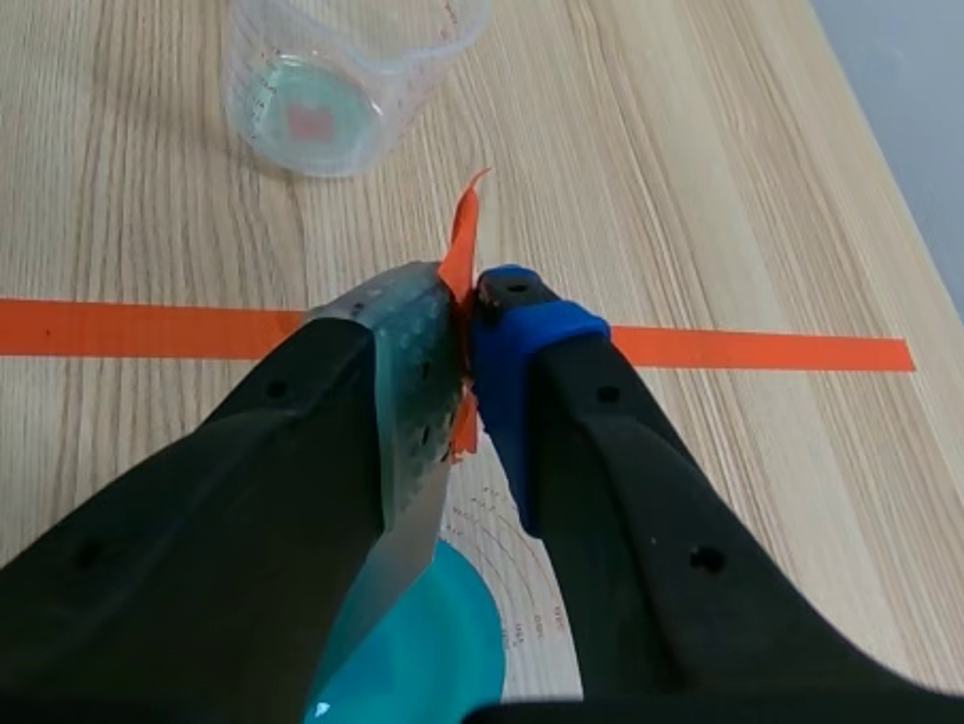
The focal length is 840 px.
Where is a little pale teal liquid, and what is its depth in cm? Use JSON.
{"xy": [313, 120], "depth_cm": 30.3}
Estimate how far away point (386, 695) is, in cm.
25.0
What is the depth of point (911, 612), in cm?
37.4
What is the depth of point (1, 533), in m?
0.23
